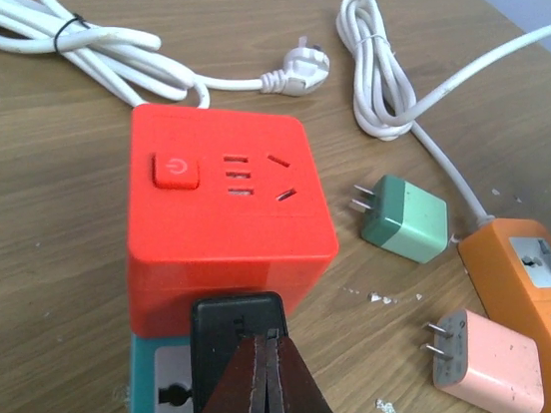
Work out how far the teal strip near (152, 403) is from the camera's viewpoint. Use centimetres. No need to be exact. Write numbers in words.
Answer: Thirteen centimetres
Work out how far the red cube socket near (227, 204) is from the camera's viewpoint. Use centimetres. No need to be exact. Write numbers in words.
Answer: Eleven centimetres
If you stretched a string from the teal strip near (152, 403) straight to the red cube socket near (227, 204), how long would it be? Use centimetres. No need to be exact. Write numbers in words.
Answer: Seven centimetres
I need to know: is the point at (125, 368) over 36 centimetres from the camera?
Answer: No
Tell me whether the point at (287, 288) is closer to the camera than the point at (540, 312).
Answer: Yes
Check whether the distance from the camera to the point at (221, 80) exceeds 10 centimetres.
Answer: Yes
camera to the point at (286, 95) distance pls
Use centimetres. No need to be exact. Write numbers in words.
Answer: Thirty centimetres
